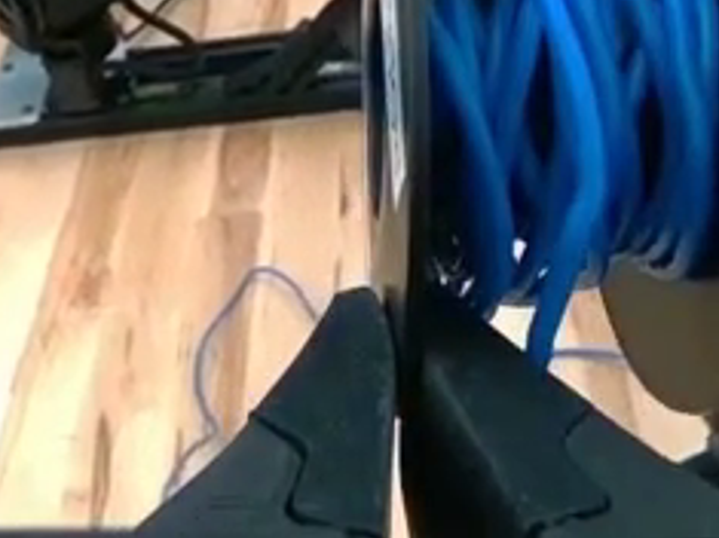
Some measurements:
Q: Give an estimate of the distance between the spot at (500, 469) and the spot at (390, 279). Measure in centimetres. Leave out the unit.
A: 3.5
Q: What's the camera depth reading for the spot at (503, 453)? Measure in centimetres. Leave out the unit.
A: 7.0
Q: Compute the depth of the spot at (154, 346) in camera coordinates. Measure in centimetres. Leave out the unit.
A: 56.1
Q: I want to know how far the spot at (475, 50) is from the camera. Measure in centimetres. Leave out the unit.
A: 11.0
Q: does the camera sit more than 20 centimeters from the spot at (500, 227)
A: No
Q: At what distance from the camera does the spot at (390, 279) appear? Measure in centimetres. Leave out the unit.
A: 10.0
